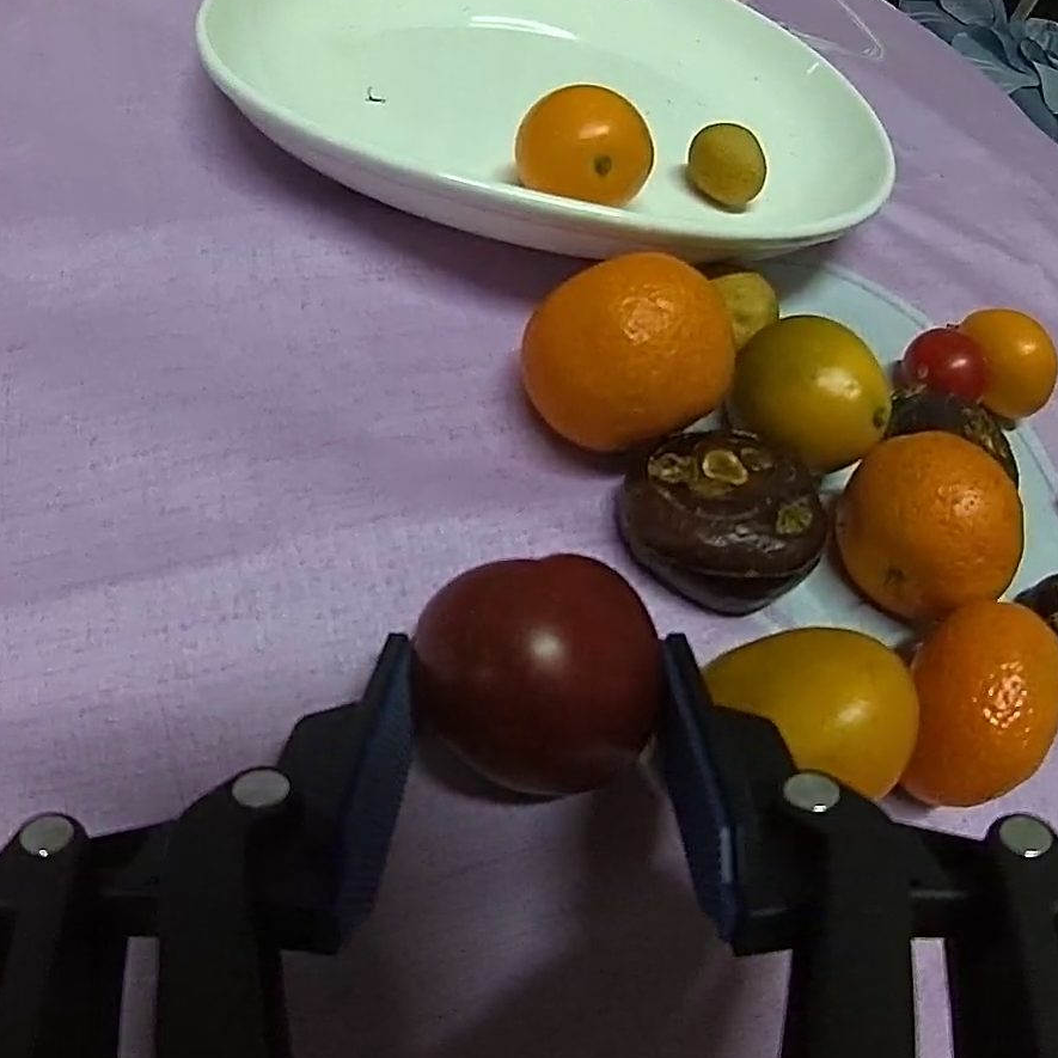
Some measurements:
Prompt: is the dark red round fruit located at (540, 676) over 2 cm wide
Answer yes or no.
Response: yes

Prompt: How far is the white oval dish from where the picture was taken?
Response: around 23.6 cm

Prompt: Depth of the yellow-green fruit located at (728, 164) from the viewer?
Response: around 21.8 cm

